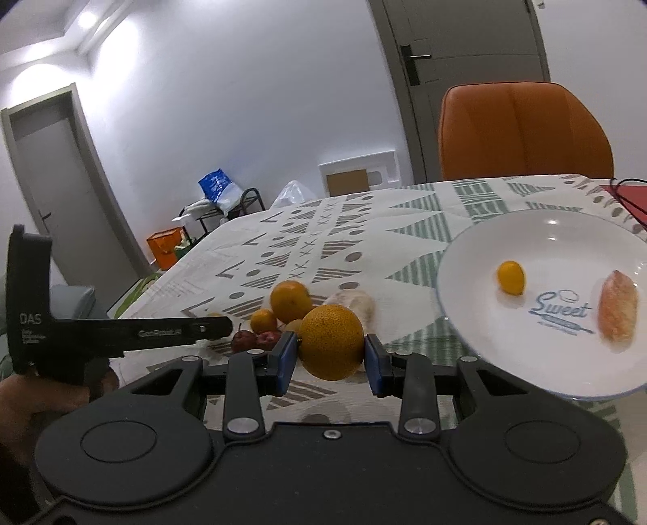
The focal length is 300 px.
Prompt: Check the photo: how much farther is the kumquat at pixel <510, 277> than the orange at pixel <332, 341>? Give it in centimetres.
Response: 7.8

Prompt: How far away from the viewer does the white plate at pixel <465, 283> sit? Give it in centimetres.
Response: 21.6

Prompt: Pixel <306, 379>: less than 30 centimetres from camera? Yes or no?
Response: yes

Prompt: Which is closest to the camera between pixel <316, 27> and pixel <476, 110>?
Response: pixel <476, 110>

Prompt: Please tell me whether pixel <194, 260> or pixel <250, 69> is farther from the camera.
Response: pixel <250, 69>

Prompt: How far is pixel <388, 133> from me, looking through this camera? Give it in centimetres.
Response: 153.7

